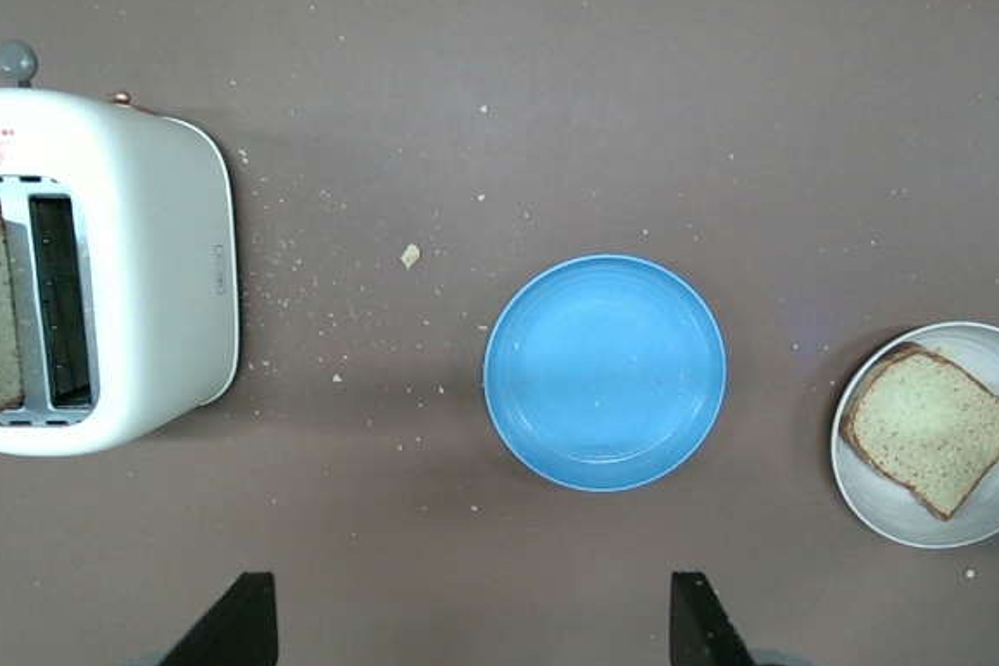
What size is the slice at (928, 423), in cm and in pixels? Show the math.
Actual size: about 10.8 cm
Opposite edges: (888, 476), (968, 373)
Size in the image = sqrt((968 - 888)^2 + (476 - 373)^2) = 130 px
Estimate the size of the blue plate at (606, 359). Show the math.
Actual size: about 19.8 cm
Opposite edges: (520, 458), (690, 288)
Size in the image = sqrt((690 - 520)^2 + (458 - 288)^2) = 240 px
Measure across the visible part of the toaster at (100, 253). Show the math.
Actual size: about 21.1 cm
Opposite edges: (100, 100), (100, 449)
Size in the image = 449 - 100 = 349 px
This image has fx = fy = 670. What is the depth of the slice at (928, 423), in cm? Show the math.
Distance = focal length * actual size / size in the image = 670 * 10.8 / 130 = 55.7 cm
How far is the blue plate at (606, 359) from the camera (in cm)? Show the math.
Distance = focal length * actual size / size in the image = 670 * 19.8 / 240 = 55.3 cm
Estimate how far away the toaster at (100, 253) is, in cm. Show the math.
Distance = focal length * actual size / size in the image = 670 * 21.1 / 349 = 40.5 cm
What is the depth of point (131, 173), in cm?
39.7
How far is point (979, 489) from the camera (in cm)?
57.7
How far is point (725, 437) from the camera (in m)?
0.580
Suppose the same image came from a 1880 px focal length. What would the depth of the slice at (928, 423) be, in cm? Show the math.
Distance = focal length * actual size / size in the image = 1880 * 10.8 / 130 = 156.2 cm
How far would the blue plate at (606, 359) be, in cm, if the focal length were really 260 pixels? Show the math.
Distance = focal length * actual size / size in the image = 260 * 19.8 / 240 = 21.4 cm
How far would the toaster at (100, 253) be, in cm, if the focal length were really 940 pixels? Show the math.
Distance = focal length * actual size / size in the image = 940 * 21.1 / 349 = 56.8 cm
